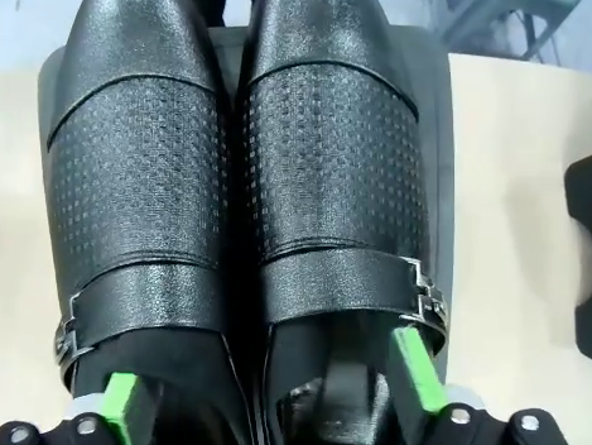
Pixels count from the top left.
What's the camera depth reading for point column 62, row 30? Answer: 109.3 cm
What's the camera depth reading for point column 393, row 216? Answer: 15.9 cm
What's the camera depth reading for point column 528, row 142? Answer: 36.0 cm
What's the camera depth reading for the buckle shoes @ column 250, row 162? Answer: 16.8 cm
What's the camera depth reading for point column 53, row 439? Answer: 9.2 cm
